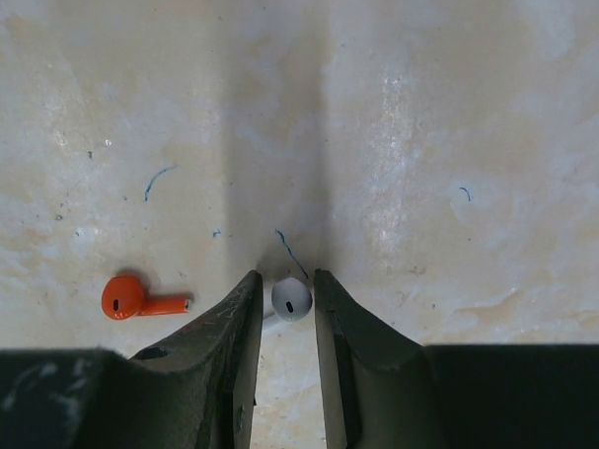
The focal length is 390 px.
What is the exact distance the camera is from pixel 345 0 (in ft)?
0.36

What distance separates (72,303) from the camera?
15.4 centimetres

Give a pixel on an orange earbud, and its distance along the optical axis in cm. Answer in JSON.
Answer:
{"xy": [133, 297], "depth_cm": 14.3}

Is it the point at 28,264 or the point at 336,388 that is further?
the point at 28,264

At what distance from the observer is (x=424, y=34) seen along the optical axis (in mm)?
113

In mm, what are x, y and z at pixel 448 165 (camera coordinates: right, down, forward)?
(51, -20, 131)

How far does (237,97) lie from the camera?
4.72 inches

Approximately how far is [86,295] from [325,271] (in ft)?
0.31

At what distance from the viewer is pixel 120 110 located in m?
0.12

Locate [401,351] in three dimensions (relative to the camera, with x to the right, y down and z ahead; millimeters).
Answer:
(19, 24, 72)

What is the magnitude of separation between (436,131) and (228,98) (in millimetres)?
68

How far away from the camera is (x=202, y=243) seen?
143 mm

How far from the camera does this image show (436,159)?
0.13m

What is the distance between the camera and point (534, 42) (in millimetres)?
114

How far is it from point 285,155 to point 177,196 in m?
0.04

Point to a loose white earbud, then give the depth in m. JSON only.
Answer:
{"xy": [291, 299], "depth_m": 0.142}

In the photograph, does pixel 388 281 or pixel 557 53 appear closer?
pixel 557 53

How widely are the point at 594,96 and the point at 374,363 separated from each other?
12.0cm
